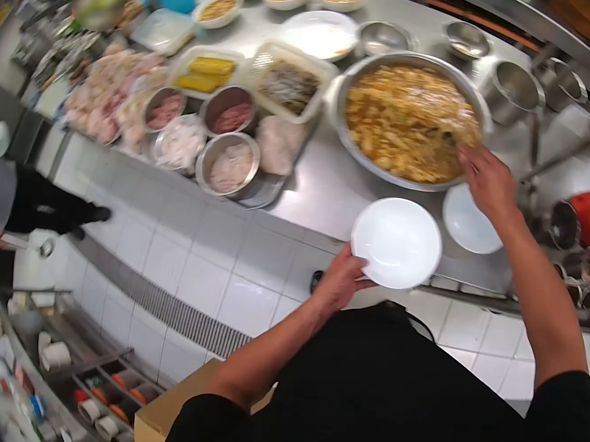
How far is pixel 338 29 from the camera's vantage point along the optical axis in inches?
25.14

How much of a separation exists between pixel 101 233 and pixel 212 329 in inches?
53.25

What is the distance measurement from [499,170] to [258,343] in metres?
0.472

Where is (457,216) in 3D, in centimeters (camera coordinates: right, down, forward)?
(33.6, -0.8, 49.9)

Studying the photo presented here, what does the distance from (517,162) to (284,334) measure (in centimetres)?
72.3

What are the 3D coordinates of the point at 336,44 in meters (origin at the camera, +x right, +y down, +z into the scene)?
(0.093, -0.488, 0.639)

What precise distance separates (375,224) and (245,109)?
1.416 ft

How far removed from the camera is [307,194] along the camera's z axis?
2.098ft

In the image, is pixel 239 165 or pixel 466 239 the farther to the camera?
pixel 239 165

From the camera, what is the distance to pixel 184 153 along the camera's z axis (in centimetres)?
57.7

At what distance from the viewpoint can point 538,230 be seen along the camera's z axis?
52.7cm

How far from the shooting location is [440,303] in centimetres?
130.5

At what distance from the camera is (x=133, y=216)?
1.732 m

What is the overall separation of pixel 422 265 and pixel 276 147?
0.377 m

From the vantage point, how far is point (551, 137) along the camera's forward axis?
20.69 inches

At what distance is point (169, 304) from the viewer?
1.558 m

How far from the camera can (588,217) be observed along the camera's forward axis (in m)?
0.416

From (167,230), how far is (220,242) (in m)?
0.412

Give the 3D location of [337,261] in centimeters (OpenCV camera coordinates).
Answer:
(7.7, 7.6, 50.2)

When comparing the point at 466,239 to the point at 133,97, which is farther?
the point at 133,97
